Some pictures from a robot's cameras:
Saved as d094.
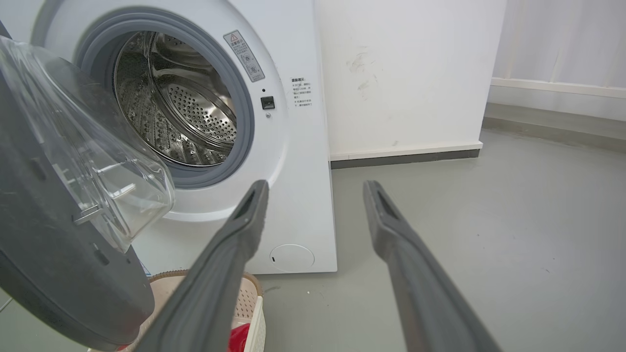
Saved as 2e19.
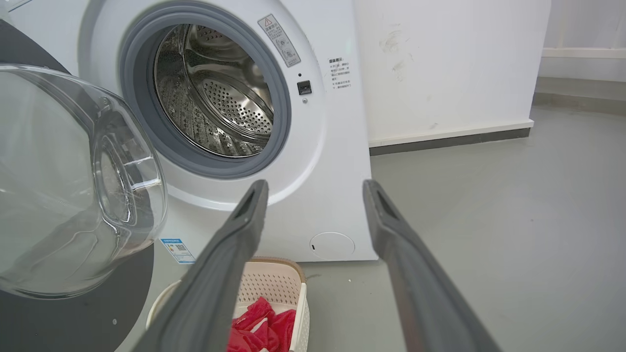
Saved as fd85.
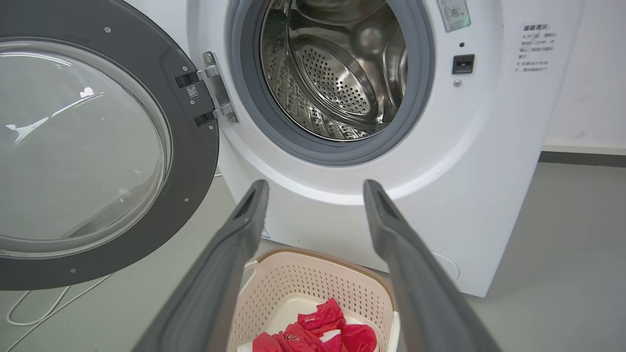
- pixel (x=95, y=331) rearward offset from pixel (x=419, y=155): 24.8 cm.
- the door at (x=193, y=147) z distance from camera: 45.9 cm.
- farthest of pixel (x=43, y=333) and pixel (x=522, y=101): Pixel (x=43, y=333).
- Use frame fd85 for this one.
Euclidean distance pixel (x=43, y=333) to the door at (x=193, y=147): 78.5 cm.
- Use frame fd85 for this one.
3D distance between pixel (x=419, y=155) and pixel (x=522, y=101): 14.4 cm.
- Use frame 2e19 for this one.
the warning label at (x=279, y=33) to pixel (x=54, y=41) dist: 41.6 cm.
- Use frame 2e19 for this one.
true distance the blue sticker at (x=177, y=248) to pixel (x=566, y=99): 179.2 cm.
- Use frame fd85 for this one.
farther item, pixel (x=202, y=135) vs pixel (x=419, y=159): Pixel (x=202, y=135).
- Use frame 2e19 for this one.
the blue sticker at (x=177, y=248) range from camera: 71.1 cm.
